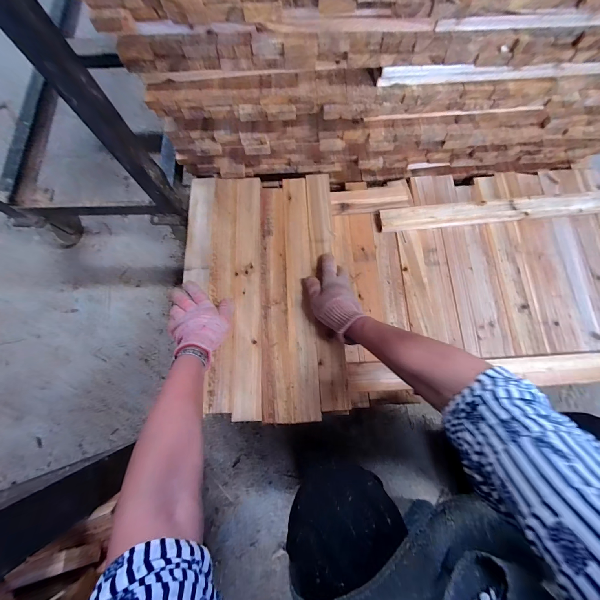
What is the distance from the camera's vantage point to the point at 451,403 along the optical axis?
11.31 inches

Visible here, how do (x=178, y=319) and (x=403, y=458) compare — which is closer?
(x=178, y=319)

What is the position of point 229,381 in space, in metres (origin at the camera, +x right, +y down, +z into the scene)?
(-0.127, 0.147, 0.488)

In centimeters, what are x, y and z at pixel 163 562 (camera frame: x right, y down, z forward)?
(-10.7, 20.6, 21.1)

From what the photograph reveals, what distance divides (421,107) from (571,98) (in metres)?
0.269

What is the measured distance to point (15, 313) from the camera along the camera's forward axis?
2.489 feet

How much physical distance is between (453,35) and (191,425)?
0.680 m

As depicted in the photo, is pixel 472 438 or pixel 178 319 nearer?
pixel 472 438

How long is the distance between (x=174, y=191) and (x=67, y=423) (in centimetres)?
66.8

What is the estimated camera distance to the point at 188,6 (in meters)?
0.359

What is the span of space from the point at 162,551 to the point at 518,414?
1.053 ft

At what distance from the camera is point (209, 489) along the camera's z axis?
25.90 inches

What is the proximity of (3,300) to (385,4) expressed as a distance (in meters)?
1.106

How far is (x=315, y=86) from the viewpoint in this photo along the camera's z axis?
0.481 m

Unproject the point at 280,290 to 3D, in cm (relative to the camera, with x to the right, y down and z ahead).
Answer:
(-3.9, -1.9, 53.8)

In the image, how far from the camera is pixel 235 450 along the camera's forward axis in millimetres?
678

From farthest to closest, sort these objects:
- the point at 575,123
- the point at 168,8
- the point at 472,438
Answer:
the point at 575,123 > the point at 168,8 > the point at 472,438

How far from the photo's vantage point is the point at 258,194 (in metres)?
0.609

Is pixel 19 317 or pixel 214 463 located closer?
pixel 214 463

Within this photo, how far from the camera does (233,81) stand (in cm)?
48.5

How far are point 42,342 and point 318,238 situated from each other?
2.728 feet

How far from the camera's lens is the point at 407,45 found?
0.426m

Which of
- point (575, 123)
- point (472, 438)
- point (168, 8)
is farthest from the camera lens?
point (575, 123)
